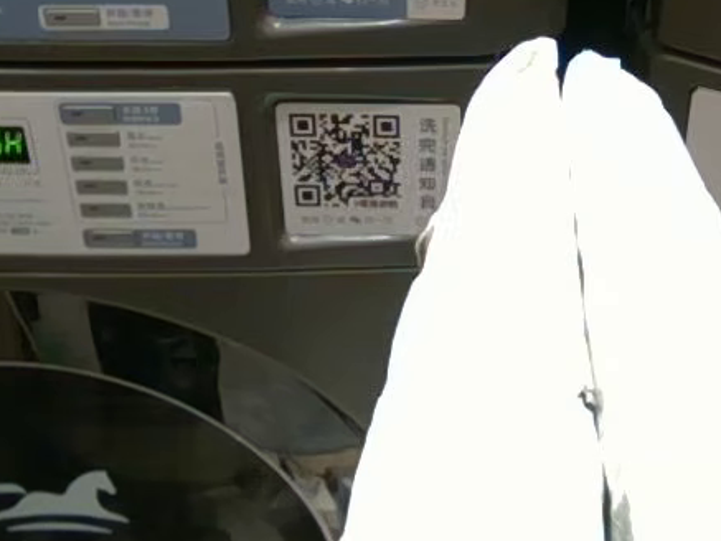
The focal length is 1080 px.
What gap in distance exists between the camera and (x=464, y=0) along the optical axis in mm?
545

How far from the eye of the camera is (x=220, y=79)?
575 millimetres

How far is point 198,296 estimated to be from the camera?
2.180 ft

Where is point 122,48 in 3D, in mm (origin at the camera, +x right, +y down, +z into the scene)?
(-123, -116, 566)

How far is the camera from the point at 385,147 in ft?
1.969

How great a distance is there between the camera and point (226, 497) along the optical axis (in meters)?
0.791

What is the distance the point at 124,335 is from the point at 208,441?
0.101m

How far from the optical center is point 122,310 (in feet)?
2.267

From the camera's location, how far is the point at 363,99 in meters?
0.582

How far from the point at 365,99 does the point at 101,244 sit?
0.593 feet

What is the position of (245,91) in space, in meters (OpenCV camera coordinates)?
(-0.061, -0.096, 0.578)

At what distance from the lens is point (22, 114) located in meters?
0.595

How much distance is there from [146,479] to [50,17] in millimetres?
360

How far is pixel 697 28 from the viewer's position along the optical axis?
0.547 meters

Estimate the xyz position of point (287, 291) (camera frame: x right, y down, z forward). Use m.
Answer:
(-0.043, 0.011, 0.662)
